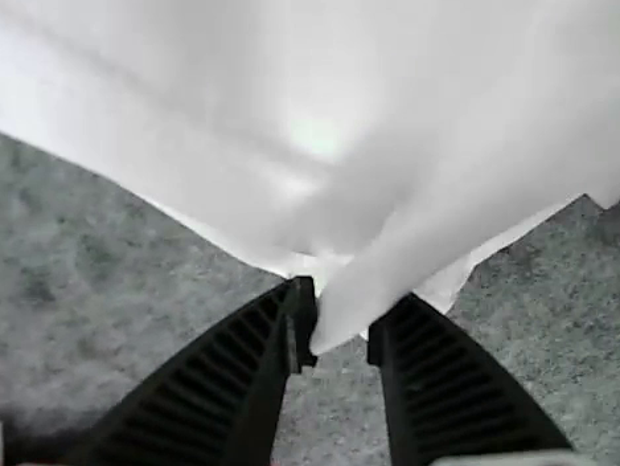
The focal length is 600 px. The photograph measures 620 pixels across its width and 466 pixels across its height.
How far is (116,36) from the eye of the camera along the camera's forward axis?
108mm

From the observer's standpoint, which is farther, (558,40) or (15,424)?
(15,424)

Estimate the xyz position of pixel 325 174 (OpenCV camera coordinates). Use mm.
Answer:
(3, -12, 126)

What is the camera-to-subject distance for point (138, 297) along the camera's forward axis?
14.4cm

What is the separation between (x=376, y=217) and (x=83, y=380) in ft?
0.282

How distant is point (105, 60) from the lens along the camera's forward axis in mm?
110

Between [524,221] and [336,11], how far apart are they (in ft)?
0.214

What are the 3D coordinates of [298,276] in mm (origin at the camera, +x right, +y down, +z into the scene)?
(-3, 10, 137)

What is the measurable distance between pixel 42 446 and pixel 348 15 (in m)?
0.141

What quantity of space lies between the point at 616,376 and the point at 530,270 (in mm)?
53

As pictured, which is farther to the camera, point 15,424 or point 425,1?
point 15,424

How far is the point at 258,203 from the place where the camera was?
12.9 cm

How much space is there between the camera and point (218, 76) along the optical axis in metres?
0.113

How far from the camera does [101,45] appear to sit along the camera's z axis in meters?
0.108

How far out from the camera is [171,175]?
123mm

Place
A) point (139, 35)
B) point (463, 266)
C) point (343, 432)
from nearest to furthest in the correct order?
point (139, 35)
point (463, 266)
point (343, 432)

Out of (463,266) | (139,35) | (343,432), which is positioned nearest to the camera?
(139,35)

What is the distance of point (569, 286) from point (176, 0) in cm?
11.4

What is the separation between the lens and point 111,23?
0.106m

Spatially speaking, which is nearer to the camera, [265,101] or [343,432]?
[265,101]

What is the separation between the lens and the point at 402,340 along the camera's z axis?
0.363 feet

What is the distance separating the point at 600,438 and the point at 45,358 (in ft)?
0.533

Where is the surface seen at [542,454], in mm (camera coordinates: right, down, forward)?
(30, 28, 78)
